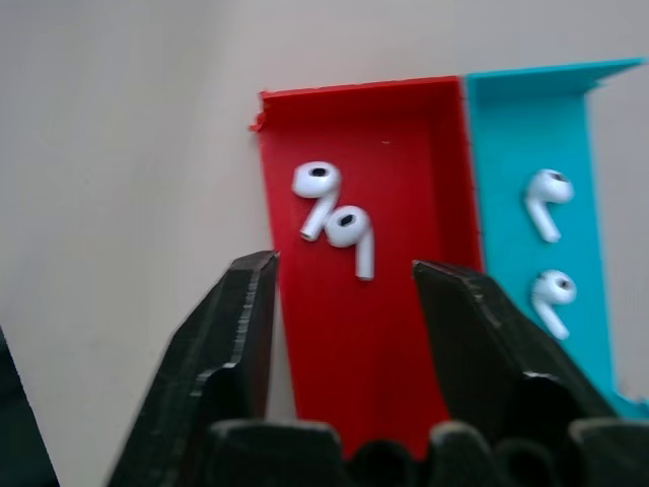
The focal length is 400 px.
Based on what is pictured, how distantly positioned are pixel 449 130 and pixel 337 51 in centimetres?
5.4

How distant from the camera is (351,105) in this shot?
0.483 feet

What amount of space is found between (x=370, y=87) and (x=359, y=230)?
5.3 cm

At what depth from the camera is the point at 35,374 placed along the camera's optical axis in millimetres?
146

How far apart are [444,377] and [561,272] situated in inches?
4.73

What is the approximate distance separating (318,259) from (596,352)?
0.129 metres

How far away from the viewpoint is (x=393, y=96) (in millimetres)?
144

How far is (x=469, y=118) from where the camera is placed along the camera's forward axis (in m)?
0.159

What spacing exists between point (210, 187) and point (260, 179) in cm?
1.9

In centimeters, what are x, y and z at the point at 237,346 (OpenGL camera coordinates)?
(-1.3, -1.6, -6.3)

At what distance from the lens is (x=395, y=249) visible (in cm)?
16.4

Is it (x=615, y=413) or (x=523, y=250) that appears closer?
(x=615, y=413)

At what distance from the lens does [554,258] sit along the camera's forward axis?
172mm

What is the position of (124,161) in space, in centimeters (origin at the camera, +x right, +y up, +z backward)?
(-7.4, 3.1, -15.0)

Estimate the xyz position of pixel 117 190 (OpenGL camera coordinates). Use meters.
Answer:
(-0.076, 0.020, -0.150)

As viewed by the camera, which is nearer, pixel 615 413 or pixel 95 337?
pixel 615 413

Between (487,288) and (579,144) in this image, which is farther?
(579,144)

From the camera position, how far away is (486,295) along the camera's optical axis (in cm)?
7.4

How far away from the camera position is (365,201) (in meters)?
0.163

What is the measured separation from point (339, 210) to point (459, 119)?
0.055m

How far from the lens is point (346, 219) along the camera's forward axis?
0.159 metres
